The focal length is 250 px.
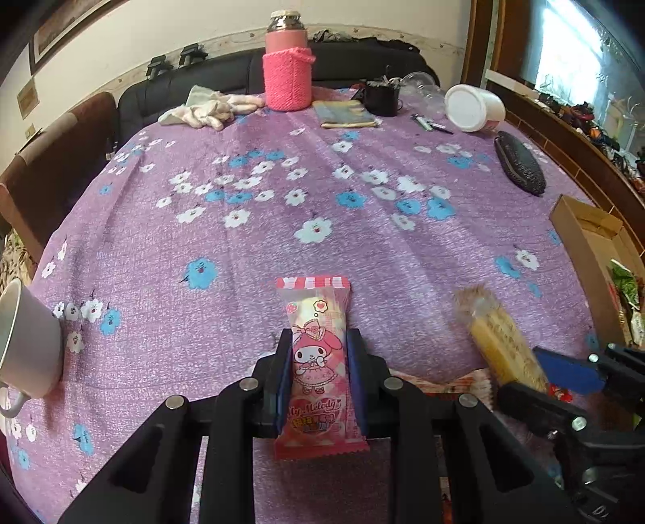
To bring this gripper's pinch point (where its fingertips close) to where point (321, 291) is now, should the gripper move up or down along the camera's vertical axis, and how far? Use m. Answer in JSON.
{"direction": "up", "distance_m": 0.024}

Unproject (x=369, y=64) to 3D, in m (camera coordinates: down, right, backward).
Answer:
(-1.090, 0.254, -0.951)

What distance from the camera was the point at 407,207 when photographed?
187mm

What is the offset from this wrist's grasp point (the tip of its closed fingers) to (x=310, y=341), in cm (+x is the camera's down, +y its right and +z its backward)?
(-0.3, -0.4, 2.3)

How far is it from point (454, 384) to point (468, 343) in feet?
0.099

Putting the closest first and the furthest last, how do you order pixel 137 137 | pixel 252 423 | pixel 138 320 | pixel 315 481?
pixel 252 423, pixel 315 481, pixel 138 320, pixel 137 137

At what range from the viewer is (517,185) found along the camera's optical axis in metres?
0.230

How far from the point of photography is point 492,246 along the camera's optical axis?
0.166 metres

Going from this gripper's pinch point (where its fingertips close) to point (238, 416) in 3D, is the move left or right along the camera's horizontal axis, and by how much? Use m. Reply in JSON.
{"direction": "left", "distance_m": 0.025}

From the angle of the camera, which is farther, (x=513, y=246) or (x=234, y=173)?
(x=234, y=173)

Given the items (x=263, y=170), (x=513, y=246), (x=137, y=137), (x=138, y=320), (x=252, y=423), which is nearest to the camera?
(x=252, y=423)

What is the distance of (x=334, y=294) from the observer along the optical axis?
132 millimetres

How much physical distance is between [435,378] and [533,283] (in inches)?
5.00

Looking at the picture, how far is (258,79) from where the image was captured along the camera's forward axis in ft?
3.050

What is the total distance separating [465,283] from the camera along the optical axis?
14.8 cm

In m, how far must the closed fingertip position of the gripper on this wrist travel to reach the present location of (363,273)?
0.049

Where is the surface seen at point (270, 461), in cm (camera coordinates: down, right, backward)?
(9.3, -2.5, -9.2)

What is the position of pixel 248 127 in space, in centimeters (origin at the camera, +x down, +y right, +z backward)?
(-20.3, -10.2, -29.8)

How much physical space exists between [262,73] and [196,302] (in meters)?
1.278

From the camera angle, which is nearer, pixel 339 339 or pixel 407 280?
pixel 339 339

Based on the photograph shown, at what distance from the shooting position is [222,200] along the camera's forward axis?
0.201m

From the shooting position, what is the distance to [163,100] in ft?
2.828

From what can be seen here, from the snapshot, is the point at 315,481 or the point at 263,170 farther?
the point at 263,170

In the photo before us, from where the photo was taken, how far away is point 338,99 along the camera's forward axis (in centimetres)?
36.3

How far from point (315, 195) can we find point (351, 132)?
0.492 feet

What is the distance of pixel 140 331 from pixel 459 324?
20.4 cm
